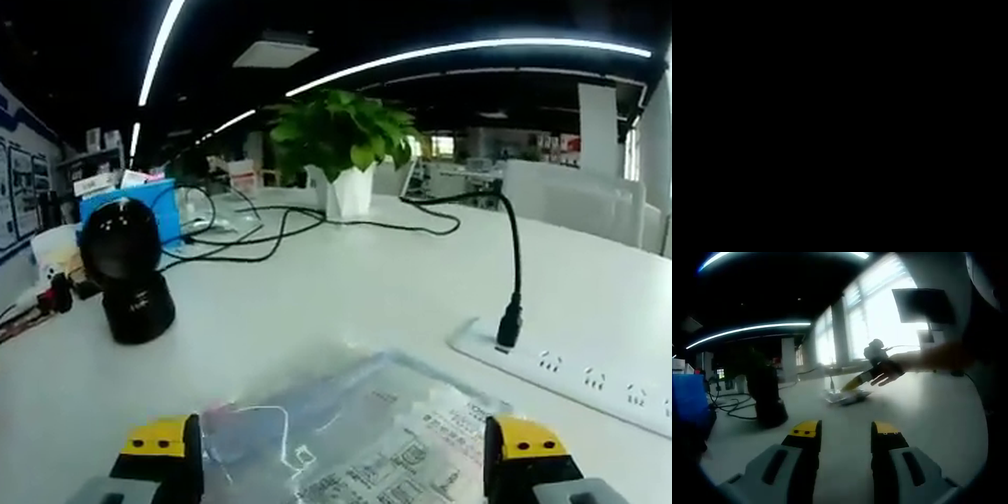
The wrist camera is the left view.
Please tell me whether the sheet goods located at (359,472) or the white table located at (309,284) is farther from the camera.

The white table

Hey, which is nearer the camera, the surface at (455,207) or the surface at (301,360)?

The surface at (301,360)

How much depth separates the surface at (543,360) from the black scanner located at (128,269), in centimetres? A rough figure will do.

Approximately 5 cm

